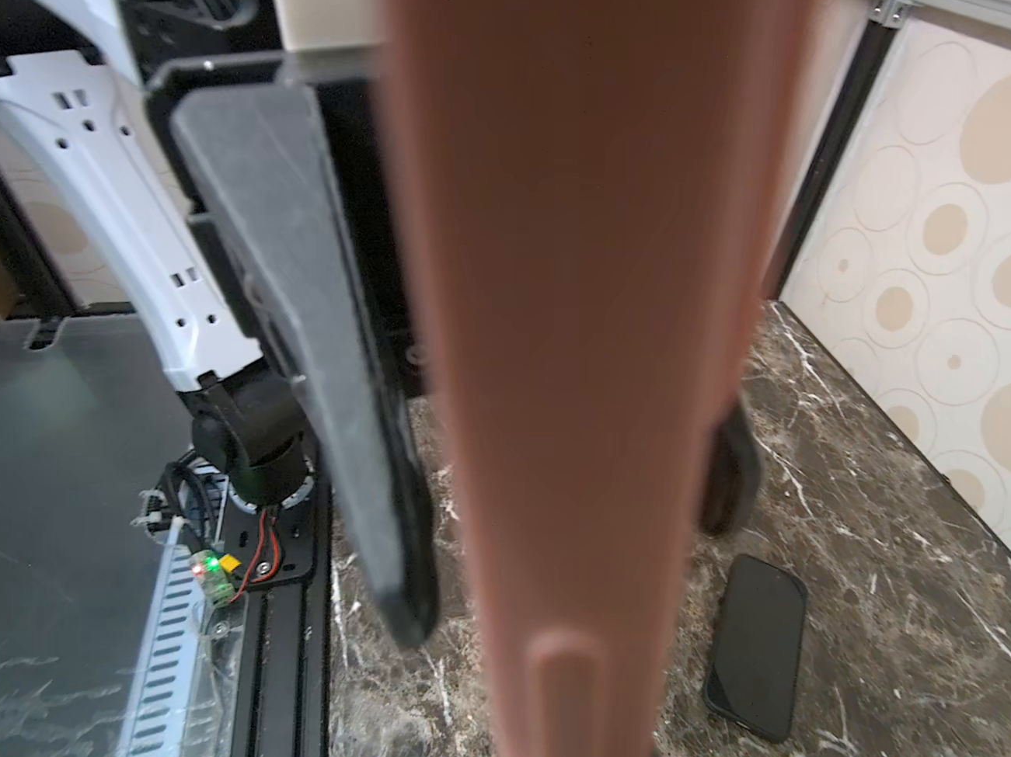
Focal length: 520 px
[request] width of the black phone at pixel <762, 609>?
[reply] 0.079 metres
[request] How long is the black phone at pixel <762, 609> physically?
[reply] 0.148 metres
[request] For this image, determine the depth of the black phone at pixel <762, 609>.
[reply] 0.493 metres
